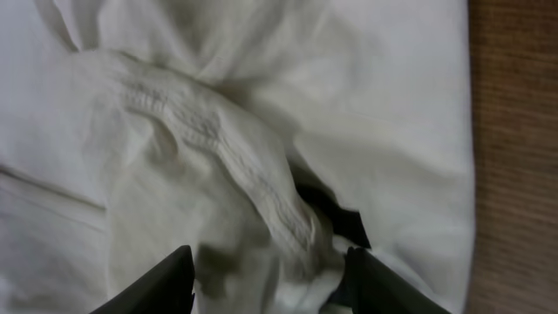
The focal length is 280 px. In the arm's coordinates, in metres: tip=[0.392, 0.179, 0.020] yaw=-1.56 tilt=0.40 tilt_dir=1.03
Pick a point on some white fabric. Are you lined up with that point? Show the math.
White fabric: at (345, 70)
Where the gripper would land: (292, 234)
Error right in the picture ≈ 0.016 m
Error up in the picture ≈ 0.063 m
Picture right, in the arm's axes = (cos(yaw), sin(yaw)) = (cos(-1.56), sin(-1.56)) = (0.011, -1.000)
Picture up, in the arm's axes = (-sin(yaw), cos(yaw)) = (1.000, 0.011)
Move = error right × picture right + error up × picture up = 0.016 × (0.011, -1.000) + 0.063 × (1.000, 0.011) = (0.063, -0.015) m
New position = tip + move = (0.392, 0.179) + (0.063, -0.015) = (0.455, 0.164) m
Distance to move = √(0.063² + (-0.015)²) = 0.065 m
Lined up (within 0.02 m)? 0.065 ≥ 0.02, so no
